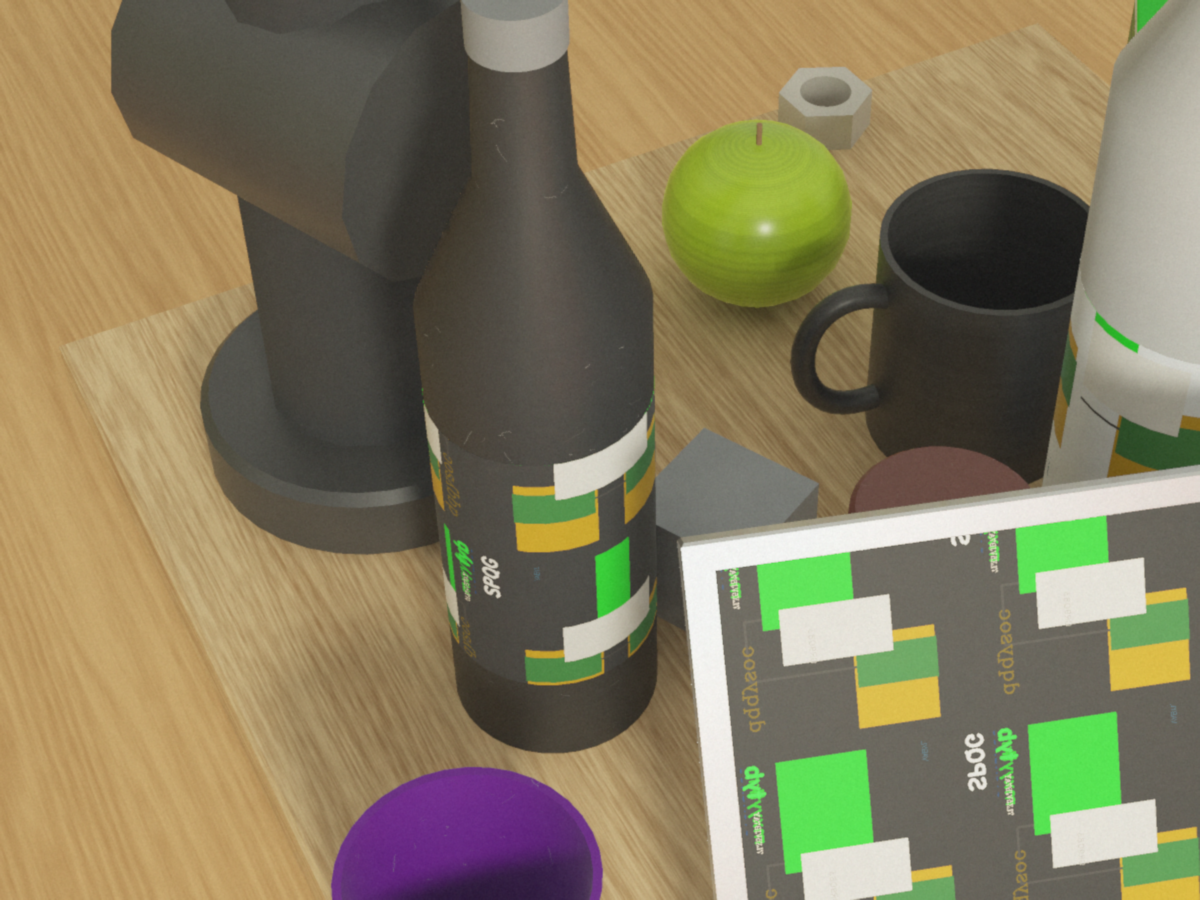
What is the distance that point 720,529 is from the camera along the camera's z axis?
804 millimetres

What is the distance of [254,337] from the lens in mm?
910

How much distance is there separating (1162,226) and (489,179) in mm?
211

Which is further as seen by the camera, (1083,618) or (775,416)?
(775,416)

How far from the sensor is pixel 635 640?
0.776 metres

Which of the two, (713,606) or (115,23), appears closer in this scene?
(713,606)

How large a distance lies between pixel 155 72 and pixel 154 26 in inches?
0.62

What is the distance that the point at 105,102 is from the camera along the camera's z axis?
2213 millimetres

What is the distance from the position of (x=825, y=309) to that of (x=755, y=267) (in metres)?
0.080

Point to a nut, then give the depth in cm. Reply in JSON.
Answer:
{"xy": [826, 105], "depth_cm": 106.5}

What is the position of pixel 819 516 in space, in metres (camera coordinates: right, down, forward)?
(0.088, 0.027, 0.878)

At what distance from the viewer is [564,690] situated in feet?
2.538

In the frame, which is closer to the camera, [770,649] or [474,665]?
[770,649]

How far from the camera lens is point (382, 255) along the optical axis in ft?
2.497

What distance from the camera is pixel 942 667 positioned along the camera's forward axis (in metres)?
0.648

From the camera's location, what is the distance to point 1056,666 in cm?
65.2

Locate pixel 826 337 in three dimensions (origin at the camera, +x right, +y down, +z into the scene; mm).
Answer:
(98, -49, 953)

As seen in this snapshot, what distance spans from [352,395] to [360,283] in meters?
0.057
